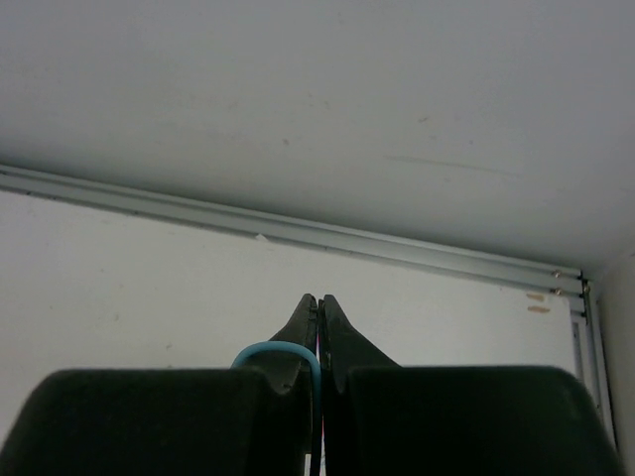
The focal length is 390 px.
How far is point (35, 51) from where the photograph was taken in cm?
46.7

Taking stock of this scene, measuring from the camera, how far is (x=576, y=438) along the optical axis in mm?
30

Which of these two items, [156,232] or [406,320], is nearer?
[406,320]

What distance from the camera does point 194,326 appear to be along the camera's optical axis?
1.764 feet

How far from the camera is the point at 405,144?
1.547ft

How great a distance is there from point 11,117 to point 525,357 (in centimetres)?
82.4

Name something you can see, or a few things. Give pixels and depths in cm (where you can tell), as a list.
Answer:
- thin teal cable [279, 347]
- metal rail [298, 234]: 62.2 cm

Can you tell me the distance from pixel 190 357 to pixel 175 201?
0.266m

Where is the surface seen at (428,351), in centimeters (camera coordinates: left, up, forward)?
(-14.3, -15.0, 52.6)

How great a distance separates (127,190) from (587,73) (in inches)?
25.75

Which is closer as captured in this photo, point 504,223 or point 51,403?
point 51,403

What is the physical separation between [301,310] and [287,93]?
373mm

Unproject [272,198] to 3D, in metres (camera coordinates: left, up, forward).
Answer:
(0.080, 0.067, 0.628)

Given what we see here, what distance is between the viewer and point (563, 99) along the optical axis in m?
0.378

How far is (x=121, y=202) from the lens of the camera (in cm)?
64.3

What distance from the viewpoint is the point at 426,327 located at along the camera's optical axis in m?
0.541

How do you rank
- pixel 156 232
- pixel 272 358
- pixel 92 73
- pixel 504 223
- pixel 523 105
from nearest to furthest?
pixel 272 358, pixel 523 105, pixel 92 73, pixel 504 223, pixel 156 232

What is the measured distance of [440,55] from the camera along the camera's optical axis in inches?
14.39
